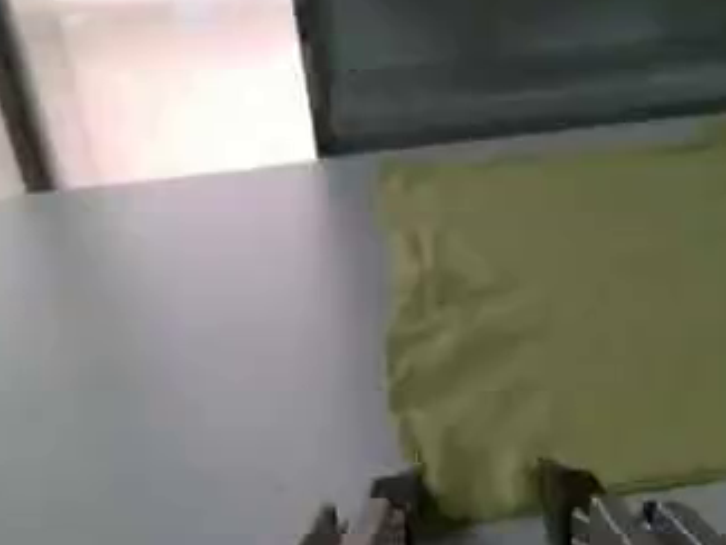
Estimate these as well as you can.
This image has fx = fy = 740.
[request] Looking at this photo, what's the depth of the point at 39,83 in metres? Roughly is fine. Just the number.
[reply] 1.7
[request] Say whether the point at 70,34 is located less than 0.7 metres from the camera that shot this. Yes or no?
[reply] no
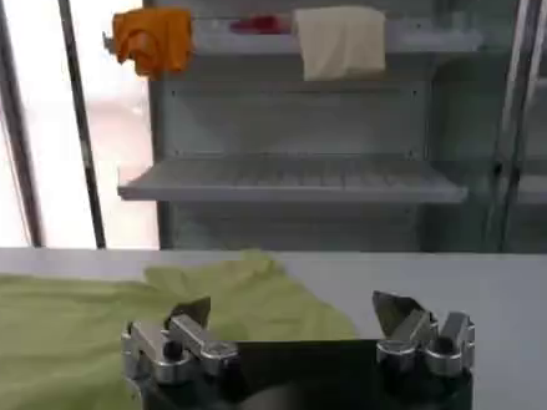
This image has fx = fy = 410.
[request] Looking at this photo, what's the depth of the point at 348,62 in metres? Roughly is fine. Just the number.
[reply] 1.0
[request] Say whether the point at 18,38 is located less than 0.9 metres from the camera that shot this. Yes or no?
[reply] no
